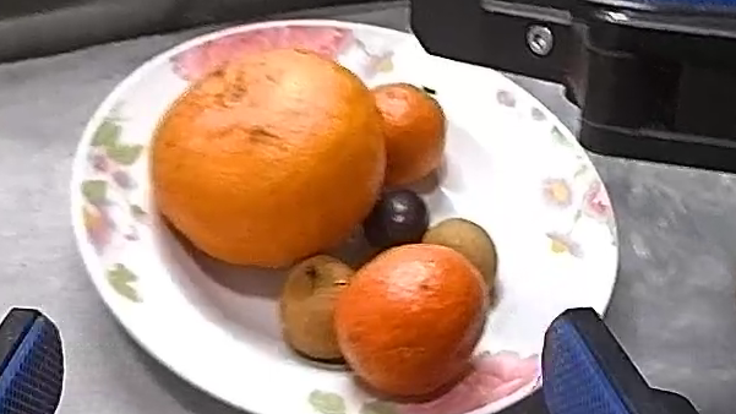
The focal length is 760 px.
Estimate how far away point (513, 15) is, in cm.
13.2
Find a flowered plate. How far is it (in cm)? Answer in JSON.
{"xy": [517, 173], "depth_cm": 27.1}
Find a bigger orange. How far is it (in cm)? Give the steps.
Position in the image: (266, 162)
Endpoints: (154, 189), (382, 132)
Span in pixels = √((382 − 154)² + (189 − 132)²) = 235 px
Physical span ≈ 7.0 cm
Distance from the camera = focal length × physical span / span in pixels = 760 × 7.0 / 235 = 22.6 cm
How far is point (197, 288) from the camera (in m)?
0.226
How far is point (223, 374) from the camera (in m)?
0.186
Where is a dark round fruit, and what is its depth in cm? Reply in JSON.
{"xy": [402, 218], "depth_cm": 24.5}
